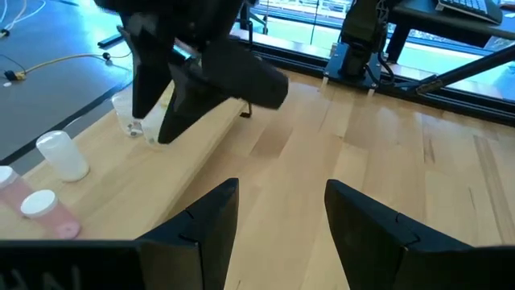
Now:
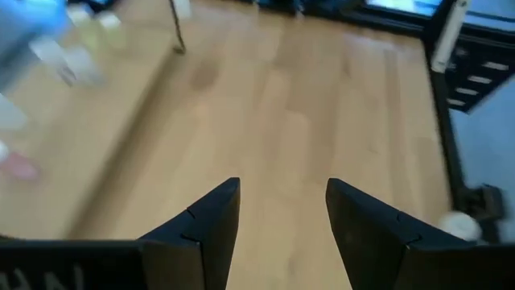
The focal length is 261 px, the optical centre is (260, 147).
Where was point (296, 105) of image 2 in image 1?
[373, 188]
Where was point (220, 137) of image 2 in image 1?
[283, 216]
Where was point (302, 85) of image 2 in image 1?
[379, 166]
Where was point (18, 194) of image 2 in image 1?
hidden
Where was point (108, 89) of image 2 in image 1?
[171, 146]
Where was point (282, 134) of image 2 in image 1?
hidden
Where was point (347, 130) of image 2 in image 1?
[441, 228]
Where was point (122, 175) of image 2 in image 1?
hidden
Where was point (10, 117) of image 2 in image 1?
[71, 165]
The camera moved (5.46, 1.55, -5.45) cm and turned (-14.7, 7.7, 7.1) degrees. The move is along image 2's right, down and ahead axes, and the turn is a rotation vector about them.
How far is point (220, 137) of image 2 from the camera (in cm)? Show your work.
In image 1: (283, 216)
Lens distortion: small
Without the rotation = (283, 216) rotated by (14.7, -7.7, -7.1) degrees = (252, 146)
Disparity in x = 252 − 220 = 32 px
Pixels from centre = 252 − 260 = -8 px
Depth = (focal length × move right − pixels from centre × move ahead) / disparity = (261 × 5.46 − (-8) × (-5.45)) / 32 = (1425.06 − 43.6) / 32 = 1381.46 / 32 = 43.2 cm
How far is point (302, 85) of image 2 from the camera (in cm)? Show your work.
In image 1: (379, 166)
Lens distortion: small
Without the rotation = (379, 166) rotated by (14.7, -7.7, -7.1) degrees = (338, 87)
Disparity in x = 338 − 302 = 36 px
Pixels from centre = 338 − 260 = 78 px
Depth = (focal length × move right − pixels from centre × move ahead) / disparity = (261 × 5.46 − 78 × (-5.45)) / 36 = (1425.06 − (-425.1)) / 36 = 1850.16 / 36 = 51.4 cm
